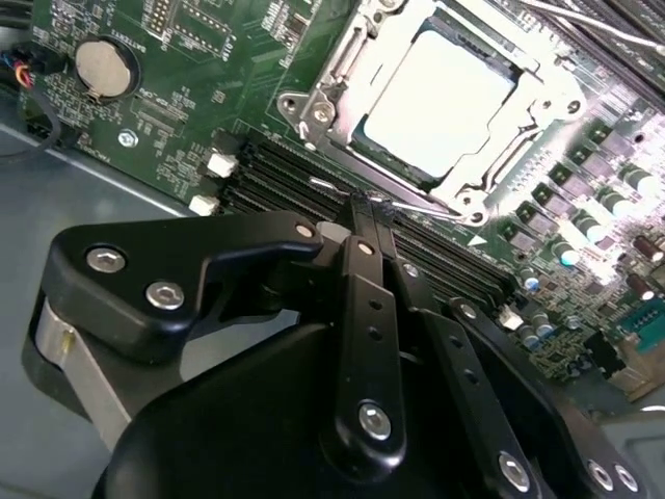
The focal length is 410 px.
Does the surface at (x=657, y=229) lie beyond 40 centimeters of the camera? no
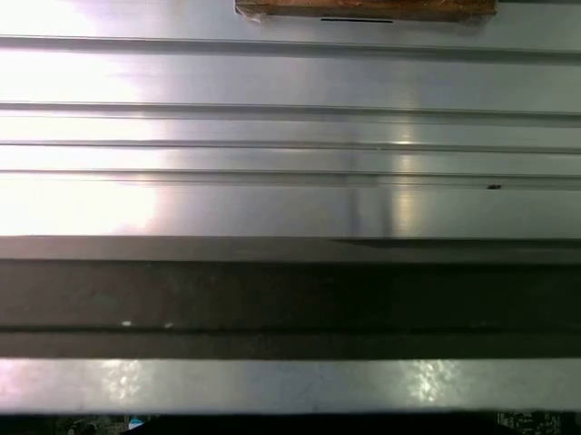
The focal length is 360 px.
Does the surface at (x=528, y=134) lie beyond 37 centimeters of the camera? no
